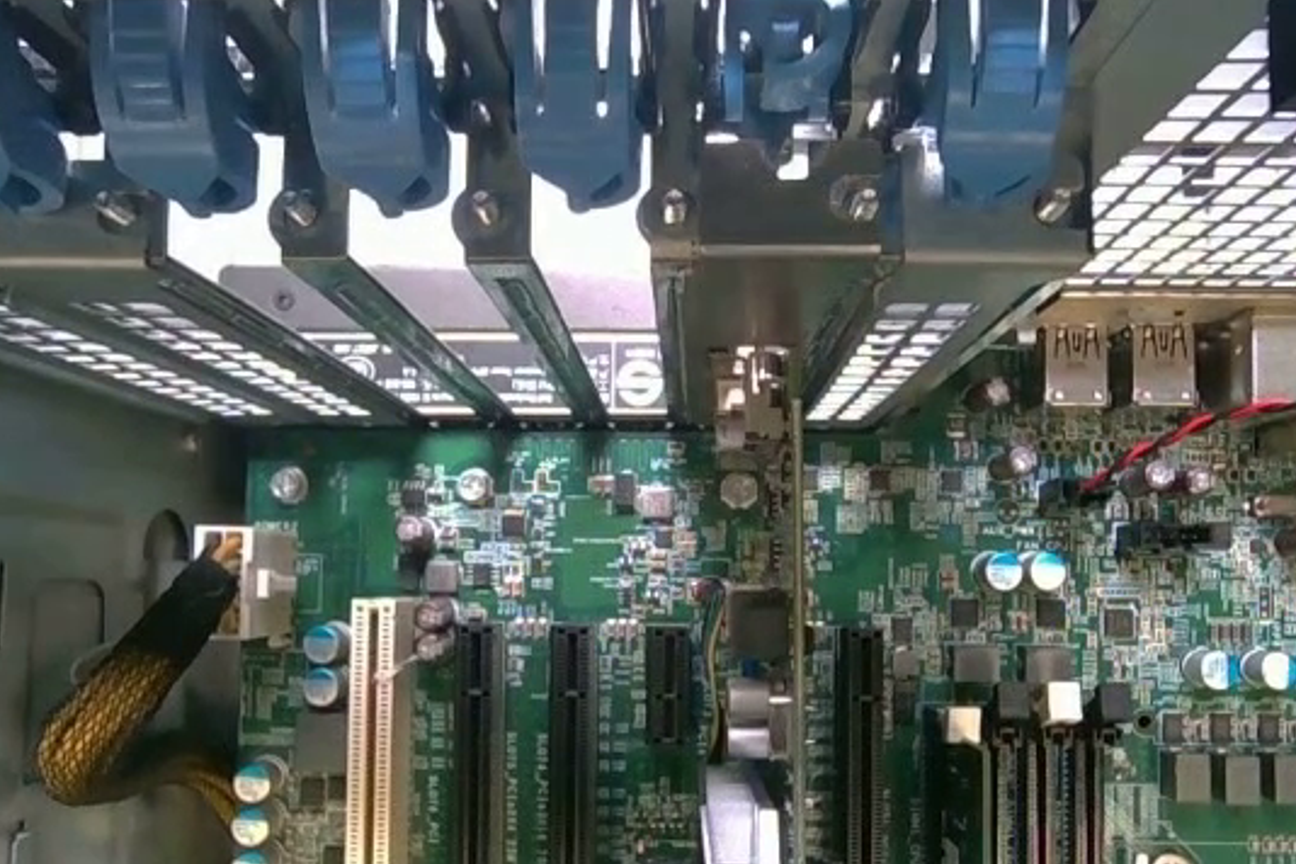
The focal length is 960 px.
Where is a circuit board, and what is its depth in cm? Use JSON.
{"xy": [1251, 595], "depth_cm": 20.7}
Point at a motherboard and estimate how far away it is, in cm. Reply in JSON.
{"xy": [598, 547], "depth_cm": 21.2}
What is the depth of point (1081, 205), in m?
0.103
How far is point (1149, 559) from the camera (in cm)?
20.8
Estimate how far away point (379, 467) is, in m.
0.214
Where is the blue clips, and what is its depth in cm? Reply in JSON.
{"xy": [379, 83], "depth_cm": 8.8}
